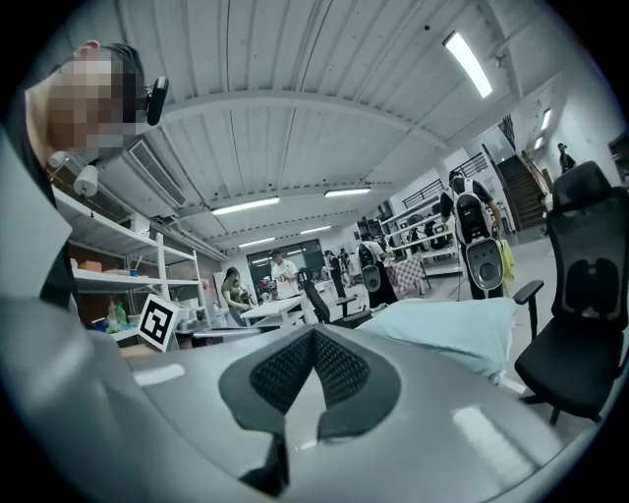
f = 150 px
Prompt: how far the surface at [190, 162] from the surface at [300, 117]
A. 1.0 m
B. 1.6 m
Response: B.

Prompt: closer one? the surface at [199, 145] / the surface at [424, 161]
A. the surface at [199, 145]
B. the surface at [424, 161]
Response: A.

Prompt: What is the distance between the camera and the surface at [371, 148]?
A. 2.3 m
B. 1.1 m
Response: A.

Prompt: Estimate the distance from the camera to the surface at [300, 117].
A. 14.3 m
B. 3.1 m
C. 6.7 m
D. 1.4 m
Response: D.

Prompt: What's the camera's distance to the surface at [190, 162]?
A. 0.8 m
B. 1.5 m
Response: B.

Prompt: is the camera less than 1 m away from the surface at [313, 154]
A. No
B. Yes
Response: A.

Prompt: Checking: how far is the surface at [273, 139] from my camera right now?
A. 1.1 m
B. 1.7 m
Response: B.

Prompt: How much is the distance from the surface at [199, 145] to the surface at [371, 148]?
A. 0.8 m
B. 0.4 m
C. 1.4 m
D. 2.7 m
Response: D.

